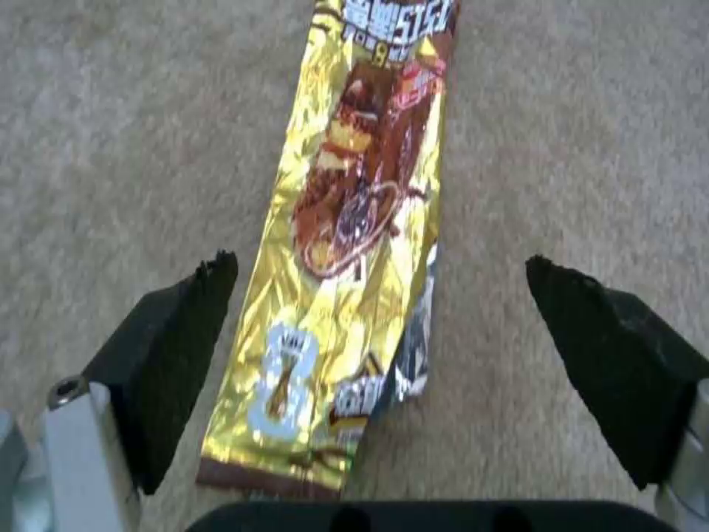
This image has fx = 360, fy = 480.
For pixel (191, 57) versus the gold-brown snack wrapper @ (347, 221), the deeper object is pixel (191, 57).
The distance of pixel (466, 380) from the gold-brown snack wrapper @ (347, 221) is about 73 millimeters.
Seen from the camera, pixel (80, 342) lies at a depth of 145 millimeters.
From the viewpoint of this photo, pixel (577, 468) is 151 millimeters away.
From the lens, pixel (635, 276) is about 174 millimeters away.
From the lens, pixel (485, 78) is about 192 millimeters away.
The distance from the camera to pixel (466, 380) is 155 millimeters.
